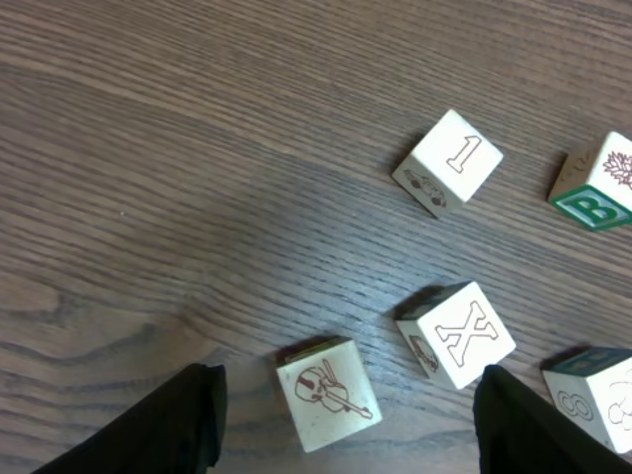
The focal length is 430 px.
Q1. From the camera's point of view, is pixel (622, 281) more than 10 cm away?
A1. yes

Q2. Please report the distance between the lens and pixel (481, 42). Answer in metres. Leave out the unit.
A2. 0.224

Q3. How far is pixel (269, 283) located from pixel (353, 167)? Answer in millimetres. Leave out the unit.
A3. 67

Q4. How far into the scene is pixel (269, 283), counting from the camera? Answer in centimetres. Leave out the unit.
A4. 18.7

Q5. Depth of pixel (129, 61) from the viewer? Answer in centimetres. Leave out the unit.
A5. 20.1

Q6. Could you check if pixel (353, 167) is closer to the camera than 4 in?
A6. no

